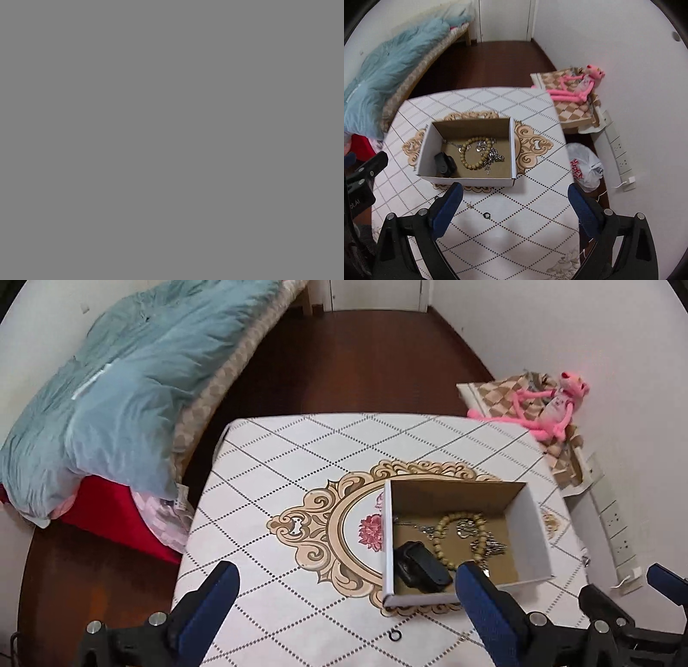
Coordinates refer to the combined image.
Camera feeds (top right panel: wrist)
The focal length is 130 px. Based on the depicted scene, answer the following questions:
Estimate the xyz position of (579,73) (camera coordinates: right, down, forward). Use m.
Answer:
(0.439, -0.495, 0.725)

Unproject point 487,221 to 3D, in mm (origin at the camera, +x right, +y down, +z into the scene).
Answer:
(-53, 146, 227)

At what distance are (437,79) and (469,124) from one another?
1.35 metres

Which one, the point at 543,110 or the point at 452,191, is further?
the point at 543,110

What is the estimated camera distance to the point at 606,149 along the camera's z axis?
0.63 m

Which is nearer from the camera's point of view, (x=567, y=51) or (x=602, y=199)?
(x=602, y=199)

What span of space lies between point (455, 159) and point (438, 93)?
11.14 inches

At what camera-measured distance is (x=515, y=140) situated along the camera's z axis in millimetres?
315

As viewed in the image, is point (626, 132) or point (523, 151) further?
point (626, 132)

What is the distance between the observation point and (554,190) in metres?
0.26

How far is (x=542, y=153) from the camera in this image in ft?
0.99

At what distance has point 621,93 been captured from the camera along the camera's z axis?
45.4 cm

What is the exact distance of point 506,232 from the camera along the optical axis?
21.9 centimetres

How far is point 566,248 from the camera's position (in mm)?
201

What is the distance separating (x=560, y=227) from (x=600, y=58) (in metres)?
0.85

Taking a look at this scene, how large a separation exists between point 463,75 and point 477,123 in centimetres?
125.0

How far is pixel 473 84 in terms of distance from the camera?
43.47 inches
